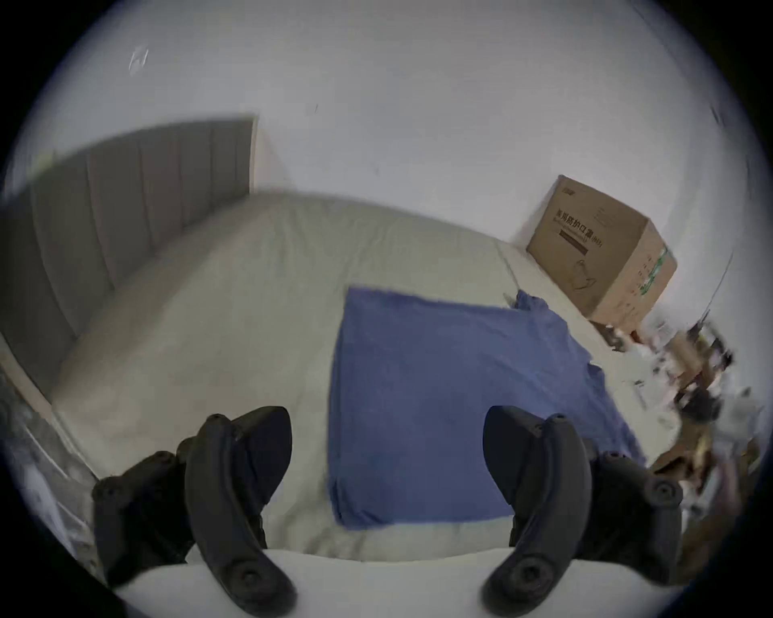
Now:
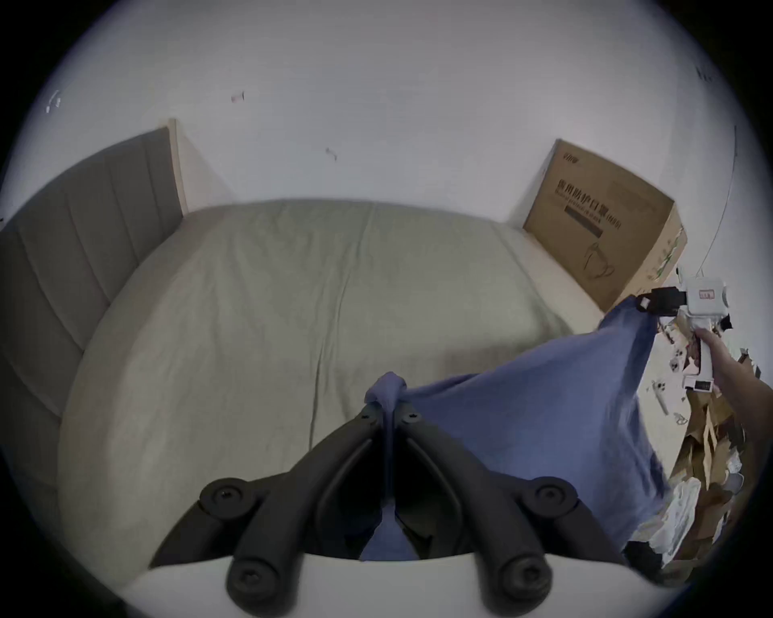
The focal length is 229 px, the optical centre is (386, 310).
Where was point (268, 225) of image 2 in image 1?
[323, 211]
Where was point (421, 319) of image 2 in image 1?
[424, 276]
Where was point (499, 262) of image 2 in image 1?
[493, 263]
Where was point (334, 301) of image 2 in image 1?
[368, 257]
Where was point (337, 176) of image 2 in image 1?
[378, 187]
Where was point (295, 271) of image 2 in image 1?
[343, 238]
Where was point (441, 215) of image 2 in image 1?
[454, 228]
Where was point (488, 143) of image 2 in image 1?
[499, 174]
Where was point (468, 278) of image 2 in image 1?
[463, 265]
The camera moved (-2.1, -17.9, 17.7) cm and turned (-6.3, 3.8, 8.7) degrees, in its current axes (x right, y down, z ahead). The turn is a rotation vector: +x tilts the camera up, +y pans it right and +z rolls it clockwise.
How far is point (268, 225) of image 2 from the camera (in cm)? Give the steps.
Match in image 1: (323, 211)
Lens distortion: too large to triangulate
Depth by eye ~ 57.1 cm
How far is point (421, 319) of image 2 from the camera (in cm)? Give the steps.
Match in image 1: (424, 276)
Lens distortion: small
Without the rotation = (424, 276) rotated by (6.3, -3.8, -8.7) degrees = (402, 246)
Disparity in y = 246 - 319 = -73 px
Pixels from centre = 246 - 310 = -64 px
Depth = (focal length * move down - pixels from centre * move ahead) / disparity = (229 * (-17.9) - (-64) * 17.7) / (-73) = (-4099.1 - (-1132.8)) / (-73) = -2966.3 / (-73) = 40.6 cm
